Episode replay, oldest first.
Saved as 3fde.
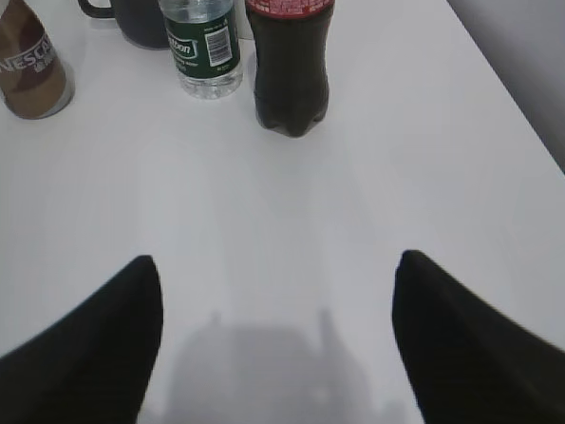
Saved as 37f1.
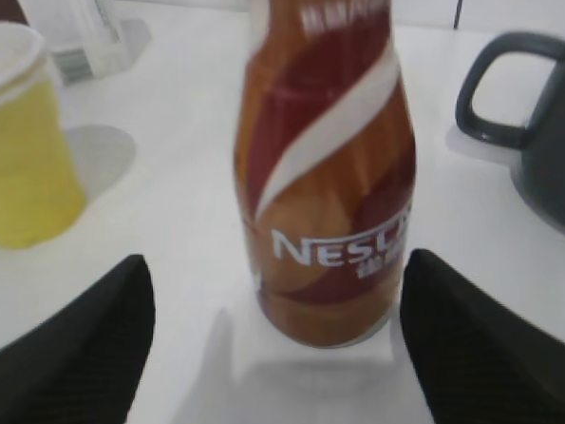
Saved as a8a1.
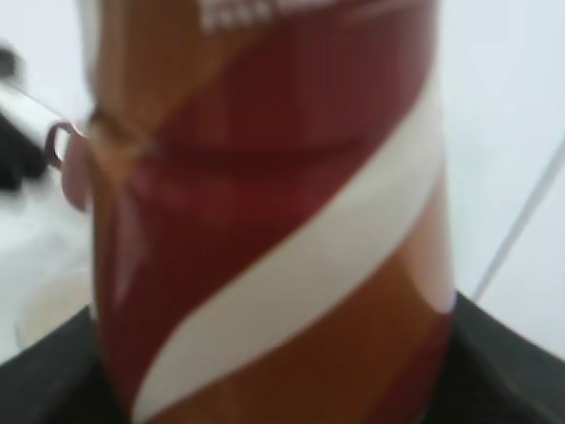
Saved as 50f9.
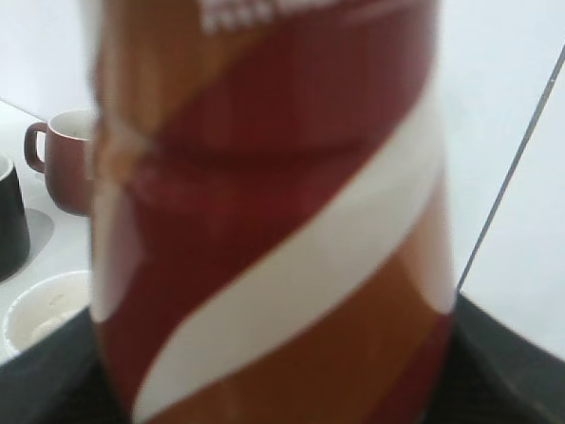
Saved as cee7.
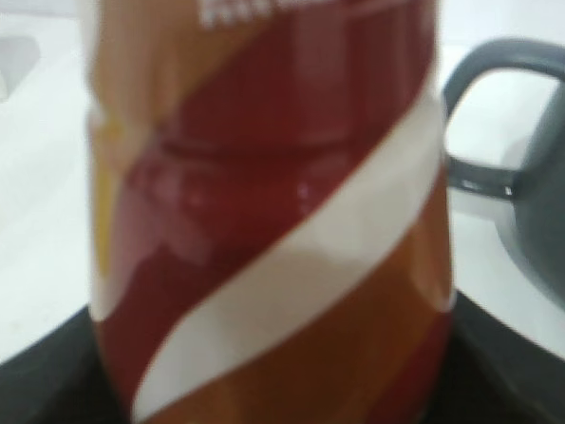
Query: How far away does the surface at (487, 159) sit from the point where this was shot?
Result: 23.5 cm
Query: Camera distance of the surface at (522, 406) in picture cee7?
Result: 6.7 cm
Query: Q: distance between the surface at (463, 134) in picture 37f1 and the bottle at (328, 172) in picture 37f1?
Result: 17.4 cm
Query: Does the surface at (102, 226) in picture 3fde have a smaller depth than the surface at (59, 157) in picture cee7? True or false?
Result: False
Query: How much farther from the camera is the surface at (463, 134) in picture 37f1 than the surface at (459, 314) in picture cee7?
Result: 16.2 cm
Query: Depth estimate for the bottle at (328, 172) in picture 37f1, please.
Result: 10.8 cm
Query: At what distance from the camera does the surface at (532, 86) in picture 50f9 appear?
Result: 33.8 cm
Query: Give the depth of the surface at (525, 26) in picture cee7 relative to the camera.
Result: 26.8 cm
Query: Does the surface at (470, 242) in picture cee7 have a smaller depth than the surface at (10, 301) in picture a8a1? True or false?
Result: True
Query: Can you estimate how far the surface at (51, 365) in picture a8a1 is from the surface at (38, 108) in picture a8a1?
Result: 47.6 cm
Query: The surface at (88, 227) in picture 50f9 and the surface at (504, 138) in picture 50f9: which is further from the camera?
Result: The surface at (88, 227) in picture 50f9
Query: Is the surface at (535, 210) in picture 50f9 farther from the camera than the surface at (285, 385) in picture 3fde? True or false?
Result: True
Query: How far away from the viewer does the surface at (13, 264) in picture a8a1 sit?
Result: 35.2 cm
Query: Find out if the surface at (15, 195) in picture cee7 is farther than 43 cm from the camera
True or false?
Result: False
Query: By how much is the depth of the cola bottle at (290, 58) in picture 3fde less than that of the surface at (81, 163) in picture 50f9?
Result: 11.0 cm
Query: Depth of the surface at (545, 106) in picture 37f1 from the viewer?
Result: 19.2 cm
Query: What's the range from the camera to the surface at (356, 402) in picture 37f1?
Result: 16.5 cm
